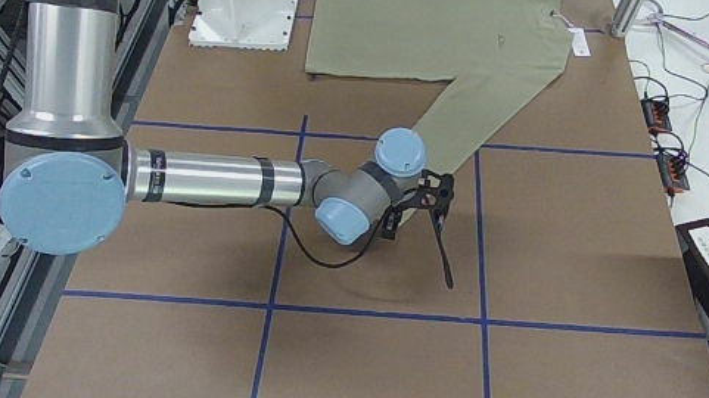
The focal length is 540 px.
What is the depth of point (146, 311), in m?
1.013
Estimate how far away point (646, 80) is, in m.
1.462
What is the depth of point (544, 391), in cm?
93.5
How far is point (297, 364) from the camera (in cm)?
96.2
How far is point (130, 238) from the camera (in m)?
1.100
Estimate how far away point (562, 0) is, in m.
1.518
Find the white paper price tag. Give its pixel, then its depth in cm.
(580, 44), 142.2 cm
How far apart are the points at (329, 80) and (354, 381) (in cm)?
70.6
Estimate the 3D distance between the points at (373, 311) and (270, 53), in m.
0.722
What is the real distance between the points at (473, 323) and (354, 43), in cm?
77.0
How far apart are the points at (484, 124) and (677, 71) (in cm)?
65.2
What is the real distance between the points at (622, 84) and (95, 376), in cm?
129.7
